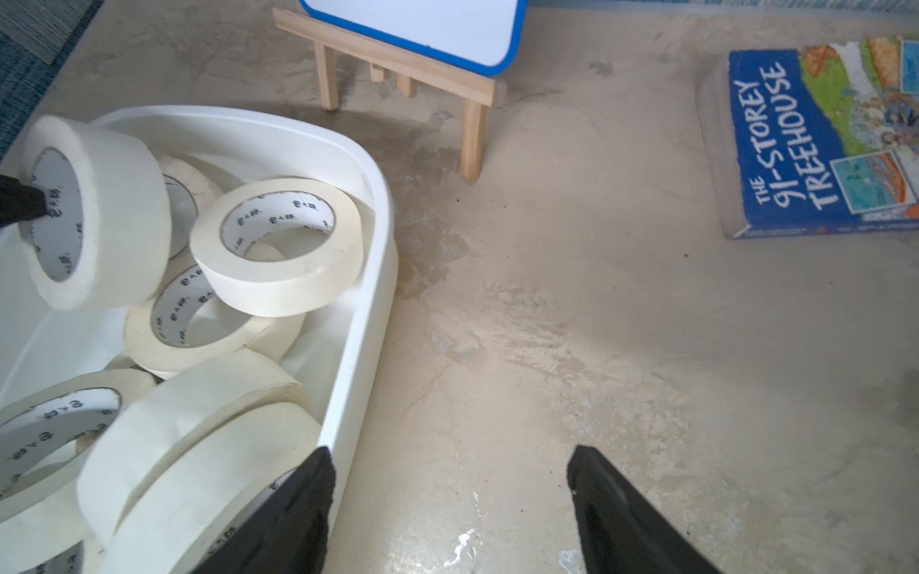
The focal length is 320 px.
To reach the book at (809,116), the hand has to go right.
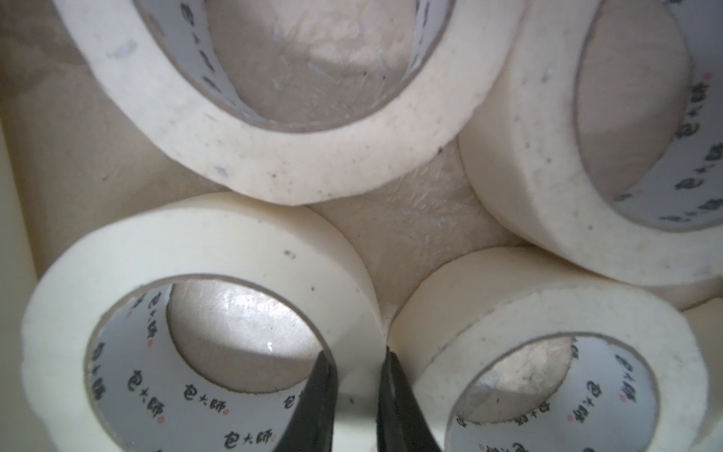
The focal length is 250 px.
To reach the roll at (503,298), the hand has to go right.
